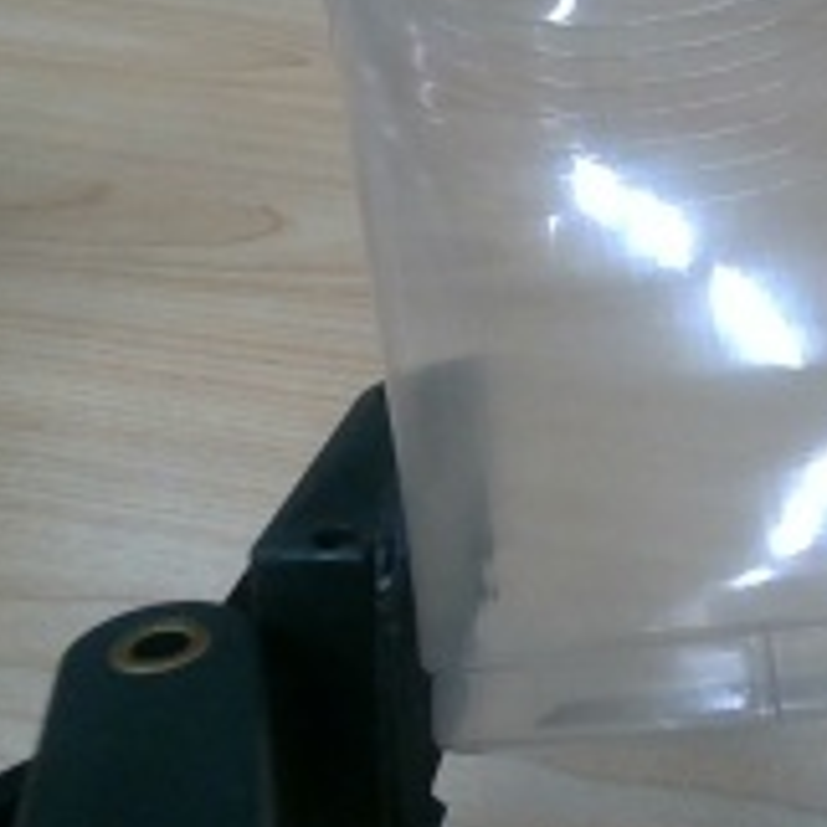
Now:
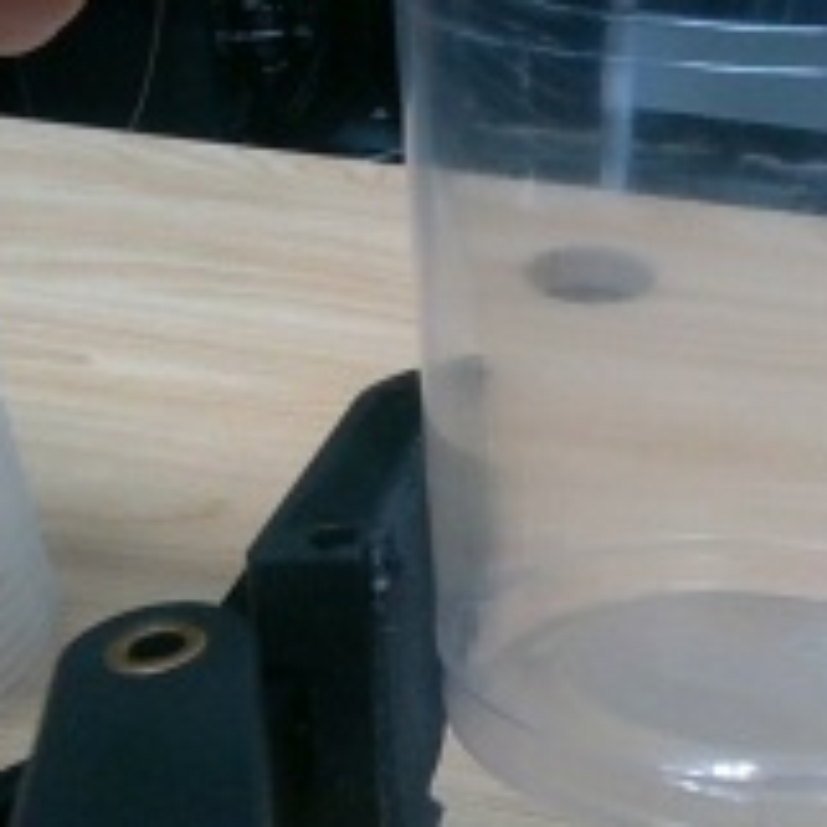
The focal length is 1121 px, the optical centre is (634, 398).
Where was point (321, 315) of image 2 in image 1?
out of view
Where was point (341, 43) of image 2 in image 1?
out of view
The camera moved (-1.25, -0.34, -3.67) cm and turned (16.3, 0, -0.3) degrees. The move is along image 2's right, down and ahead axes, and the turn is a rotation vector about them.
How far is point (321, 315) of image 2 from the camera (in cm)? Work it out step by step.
Match in image 1: out of view, so can't triangulate
Depth by eye ≈ 38.3 cm
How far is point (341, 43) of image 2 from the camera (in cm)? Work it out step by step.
Match in image 1: out of view, so can't triangulate
Depth by eye ≈ 199.1 cm
